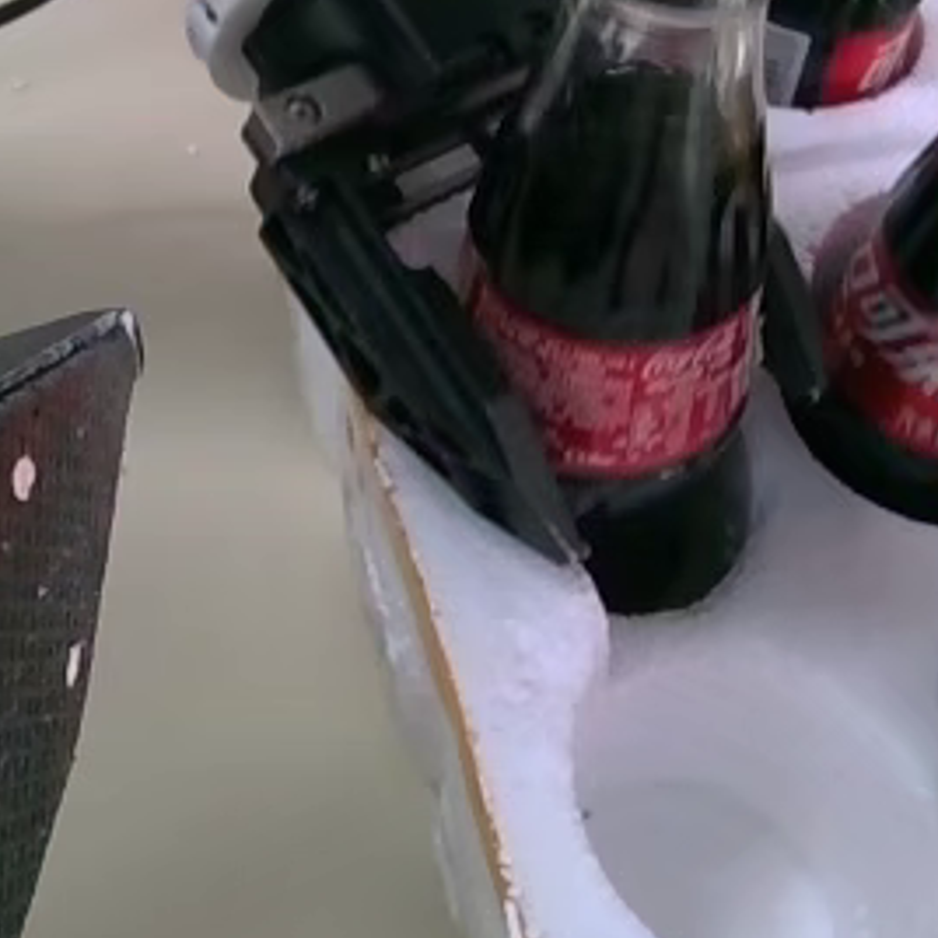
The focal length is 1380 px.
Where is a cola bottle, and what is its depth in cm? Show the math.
Pixel: (638, 232)
Edge pixels: (474, 196), (767, 219)
Size in pixels = √((767 − 474)² + (219 − 196)²) = 294 px
Actual size ≈ 4.7 cm
Distance from the camera = focal length × actual size ÷ size in pixels = 1380 × 4.7 ÷ 294 = 22.1 cm
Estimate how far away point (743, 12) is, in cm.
18.8
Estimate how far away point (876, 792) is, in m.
0.247
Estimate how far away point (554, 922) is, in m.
0.205
